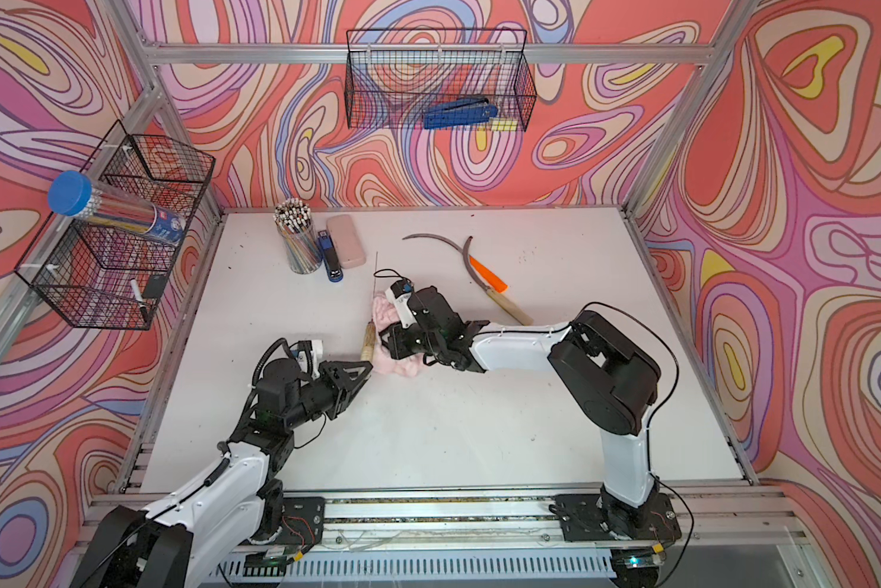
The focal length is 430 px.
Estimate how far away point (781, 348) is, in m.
0.77
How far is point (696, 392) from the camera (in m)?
0.90
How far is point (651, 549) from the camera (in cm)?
72.4
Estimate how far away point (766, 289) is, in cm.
79.5
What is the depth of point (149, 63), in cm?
90.4
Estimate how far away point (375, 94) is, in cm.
102.0
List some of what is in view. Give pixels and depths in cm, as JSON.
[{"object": "blue capped pencil tube", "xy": [72, 193], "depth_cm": 63.4}, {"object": "pink eraser block", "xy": [347, 239], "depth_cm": 112.4}, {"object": "blue tool in basket", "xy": [479, 110], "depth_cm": 87.4}, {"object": "blue black stapler", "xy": [328, 253], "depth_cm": 107.9}]
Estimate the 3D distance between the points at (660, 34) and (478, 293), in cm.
67.6
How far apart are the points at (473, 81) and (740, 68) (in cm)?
52.5
